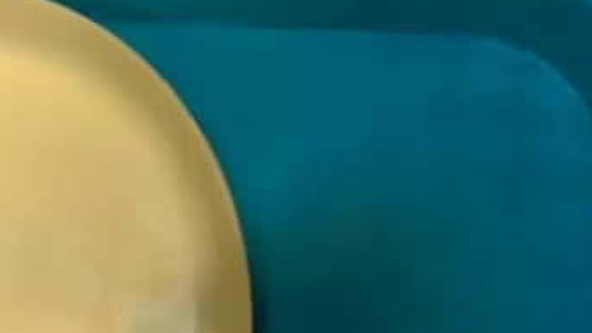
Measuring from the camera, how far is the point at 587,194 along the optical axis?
0.170m

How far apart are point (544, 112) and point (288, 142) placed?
0.071 meters

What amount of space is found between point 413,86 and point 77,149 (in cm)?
10.2

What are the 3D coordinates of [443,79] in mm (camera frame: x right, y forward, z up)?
(41, 178, 25)

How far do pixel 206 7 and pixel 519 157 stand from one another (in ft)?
0.332

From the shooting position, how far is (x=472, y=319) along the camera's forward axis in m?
0.162

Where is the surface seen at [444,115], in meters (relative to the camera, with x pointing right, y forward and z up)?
(0.041, 0.175, 0.014)

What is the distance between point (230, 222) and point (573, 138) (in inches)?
3.85

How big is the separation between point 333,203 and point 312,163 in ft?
0.044

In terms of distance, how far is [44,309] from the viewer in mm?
156

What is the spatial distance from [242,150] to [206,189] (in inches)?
0.81

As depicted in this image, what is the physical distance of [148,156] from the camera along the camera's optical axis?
0.165 meters

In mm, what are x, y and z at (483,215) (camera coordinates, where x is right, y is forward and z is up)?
(51, 169, -14)

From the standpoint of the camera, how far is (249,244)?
16.4cm

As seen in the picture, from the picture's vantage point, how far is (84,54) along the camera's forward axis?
0.545 ft

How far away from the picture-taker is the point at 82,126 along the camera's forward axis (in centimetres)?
16.8

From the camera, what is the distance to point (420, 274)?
164 mm

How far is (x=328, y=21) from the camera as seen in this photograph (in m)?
0.180
